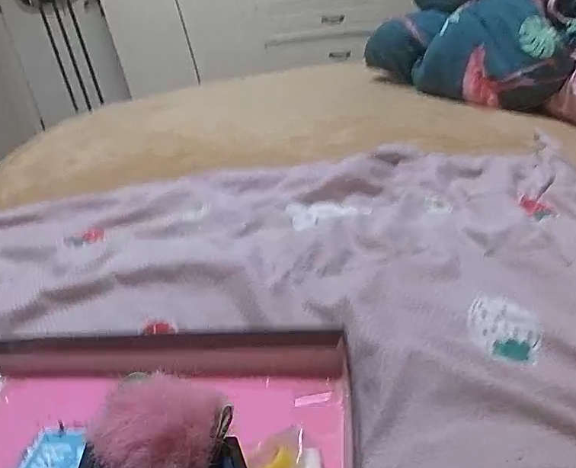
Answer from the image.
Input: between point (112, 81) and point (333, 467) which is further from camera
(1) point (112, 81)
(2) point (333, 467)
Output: (1)
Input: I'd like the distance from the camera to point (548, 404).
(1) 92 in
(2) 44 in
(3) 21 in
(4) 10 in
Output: (4)
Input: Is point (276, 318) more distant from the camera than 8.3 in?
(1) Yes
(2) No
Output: (1)
